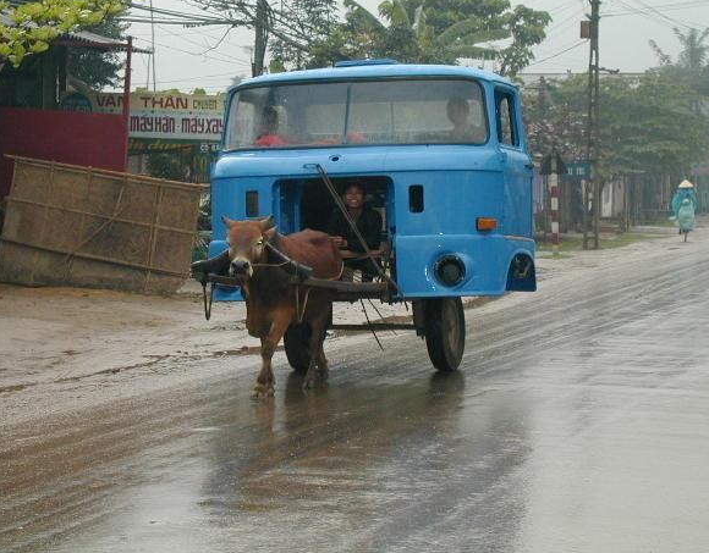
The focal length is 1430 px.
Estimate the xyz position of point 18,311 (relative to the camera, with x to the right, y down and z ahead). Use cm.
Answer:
(-427, 45, 1820)

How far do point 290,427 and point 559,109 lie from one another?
50428mm

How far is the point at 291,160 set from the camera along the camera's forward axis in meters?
12.8

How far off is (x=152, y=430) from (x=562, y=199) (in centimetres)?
4226

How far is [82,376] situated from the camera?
13957 mm

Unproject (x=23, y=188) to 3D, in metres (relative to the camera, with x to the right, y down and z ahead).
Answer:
(-4.86, -1.29, 21.02)

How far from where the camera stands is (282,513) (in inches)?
288

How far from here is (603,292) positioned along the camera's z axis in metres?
24.5

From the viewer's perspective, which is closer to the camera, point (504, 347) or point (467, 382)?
point (467, 382)

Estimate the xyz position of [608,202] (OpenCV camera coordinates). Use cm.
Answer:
(1224, -360, 6912)

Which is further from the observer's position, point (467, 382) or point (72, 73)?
point (72, 73)

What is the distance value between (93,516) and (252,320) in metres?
4.60

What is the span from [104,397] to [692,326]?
848 cm

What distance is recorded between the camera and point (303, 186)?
44.0 ft

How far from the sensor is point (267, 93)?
1347 cm

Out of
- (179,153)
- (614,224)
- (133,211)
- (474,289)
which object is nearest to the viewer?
(474,289)

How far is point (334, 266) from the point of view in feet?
41.0

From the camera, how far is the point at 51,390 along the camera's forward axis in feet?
42.4

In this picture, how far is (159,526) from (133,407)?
4.55 metres

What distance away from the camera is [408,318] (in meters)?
20.4

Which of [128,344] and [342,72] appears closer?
[342,72]

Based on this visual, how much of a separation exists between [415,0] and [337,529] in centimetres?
4655

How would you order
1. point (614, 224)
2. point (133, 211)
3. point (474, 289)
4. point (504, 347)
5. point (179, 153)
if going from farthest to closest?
point (614, 224), point (179, 153), point (133, 211), point (504, 347), point (474, 289)
